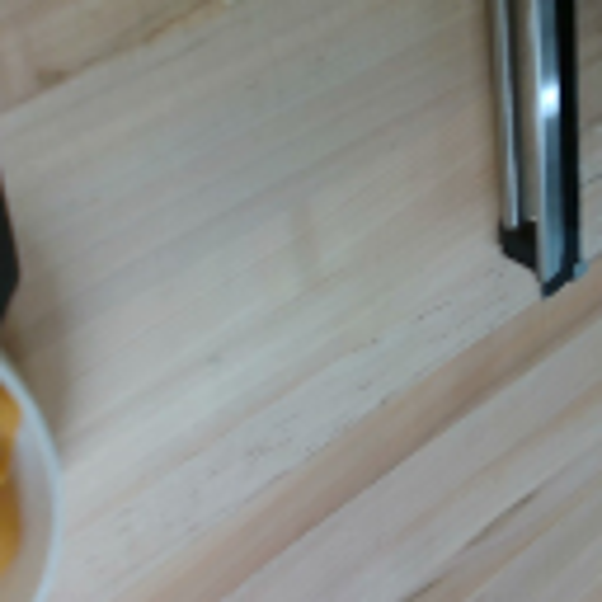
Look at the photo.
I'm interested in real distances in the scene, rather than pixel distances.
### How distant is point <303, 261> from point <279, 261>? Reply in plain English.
Close to 1.3 cm.

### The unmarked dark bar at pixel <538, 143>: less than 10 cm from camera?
Nope

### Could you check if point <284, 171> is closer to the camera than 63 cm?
Yep

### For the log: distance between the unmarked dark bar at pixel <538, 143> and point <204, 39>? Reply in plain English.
About 16.8 cm apart.

